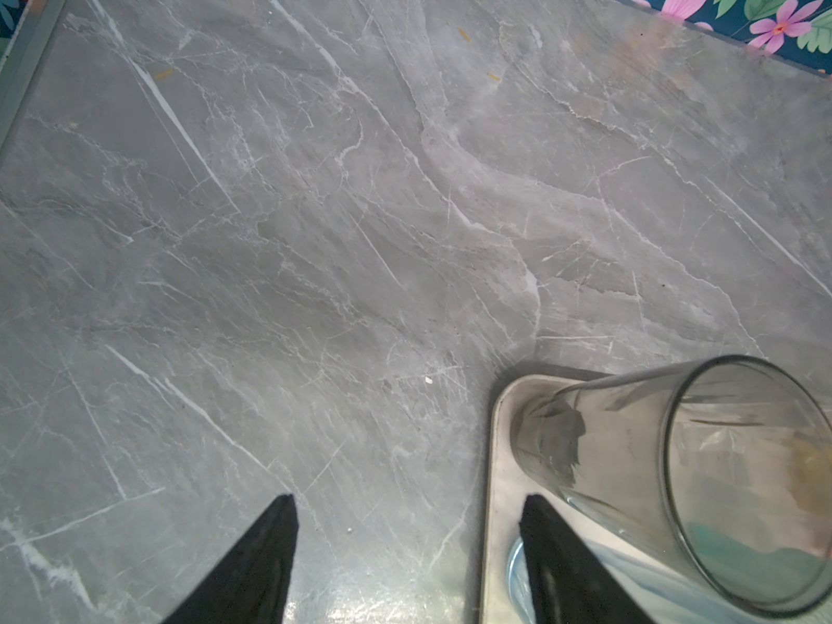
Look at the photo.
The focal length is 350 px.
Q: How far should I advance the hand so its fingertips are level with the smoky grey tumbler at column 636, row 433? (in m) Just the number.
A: 0.040
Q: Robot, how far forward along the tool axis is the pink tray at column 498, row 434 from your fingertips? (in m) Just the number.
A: 0.127
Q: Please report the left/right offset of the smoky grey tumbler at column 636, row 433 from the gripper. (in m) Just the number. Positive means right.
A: 0.089
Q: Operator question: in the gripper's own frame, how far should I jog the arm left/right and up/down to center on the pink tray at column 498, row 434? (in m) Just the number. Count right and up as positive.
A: [0.064, -0.097]
